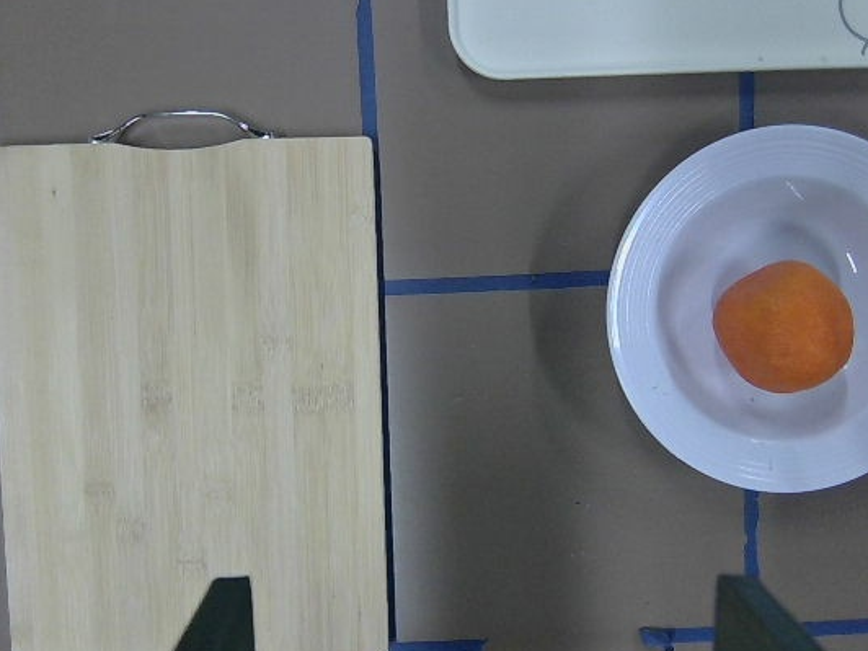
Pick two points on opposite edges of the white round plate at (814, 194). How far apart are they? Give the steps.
Physical size ≈ 22.2 cm
Edge pixels: (771, 128), (771, 490)
Apparent size = 490 − 128 = 362 px
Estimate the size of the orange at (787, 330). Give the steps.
Physical size ≈ 7.4 cm
Edge pixels: (757, 270), (815, 385)
Apparent size = √((815 − 757)² + (385 − 270)²) = 129 px
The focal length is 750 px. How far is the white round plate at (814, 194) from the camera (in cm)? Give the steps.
Depth = focal length × physical size / apparent size = 750 × 22.2 / 362 = 46.0 cm
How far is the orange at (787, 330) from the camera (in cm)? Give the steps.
Depth = focal length × physical size / apparent size = 750 × 7.4 / 129 = 43.0 cm
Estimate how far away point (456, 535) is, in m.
0.491
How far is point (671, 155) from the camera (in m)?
0.481
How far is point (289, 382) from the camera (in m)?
0.471
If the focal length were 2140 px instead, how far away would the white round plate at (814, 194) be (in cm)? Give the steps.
Depth = focal length × physical size / apparent size = 2140 × 22.2 / 362 = 131.2 cm
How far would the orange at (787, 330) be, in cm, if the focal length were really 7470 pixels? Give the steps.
Depth = focal length × physical size / apparent size = 7470 × 7.4 / 129 = 428.5 cm
